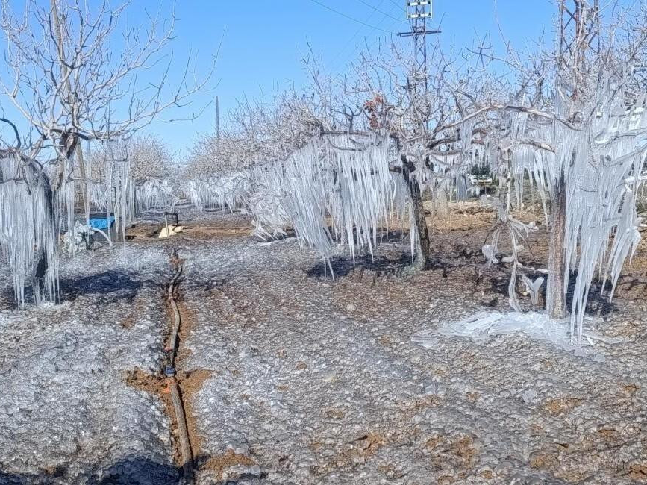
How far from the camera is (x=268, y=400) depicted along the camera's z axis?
5.74 meters

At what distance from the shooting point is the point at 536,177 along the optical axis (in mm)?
5985

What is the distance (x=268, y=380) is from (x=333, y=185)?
2.64 meters

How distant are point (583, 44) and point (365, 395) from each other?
4055 mm

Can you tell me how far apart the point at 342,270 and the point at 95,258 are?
5.99 meters

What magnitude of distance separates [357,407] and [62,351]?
3.47 meters

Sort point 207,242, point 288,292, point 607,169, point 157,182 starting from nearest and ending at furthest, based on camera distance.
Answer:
point 607,169, point 288,292, point 207,242, point 157,182

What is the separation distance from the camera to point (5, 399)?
5548mm

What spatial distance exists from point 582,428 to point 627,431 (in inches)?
10.8

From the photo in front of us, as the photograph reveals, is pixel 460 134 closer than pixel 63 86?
Yes

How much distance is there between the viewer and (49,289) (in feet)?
28.3

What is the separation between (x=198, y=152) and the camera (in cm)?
3811

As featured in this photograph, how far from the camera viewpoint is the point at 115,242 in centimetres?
1592

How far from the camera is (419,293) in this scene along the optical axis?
8509mm

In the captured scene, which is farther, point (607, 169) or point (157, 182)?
point (157, 182)

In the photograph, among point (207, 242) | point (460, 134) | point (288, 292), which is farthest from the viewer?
point (207, 242)

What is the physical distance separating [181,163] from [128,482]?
4820cm

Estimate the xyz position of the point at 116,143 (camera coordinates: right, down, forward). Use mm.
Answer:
(-3141, -1497, 9531)

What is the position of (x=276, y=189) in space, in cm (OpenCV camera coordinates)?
(-71, -79, 958)

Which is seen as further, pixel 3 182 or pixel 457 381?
pixel 3 182

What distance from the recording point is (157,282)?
11218 mm

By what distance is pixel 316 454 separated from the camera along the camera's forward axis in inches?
186

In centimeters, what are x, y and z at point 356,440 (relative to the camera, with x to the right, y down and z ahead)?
(25, 149, 480)
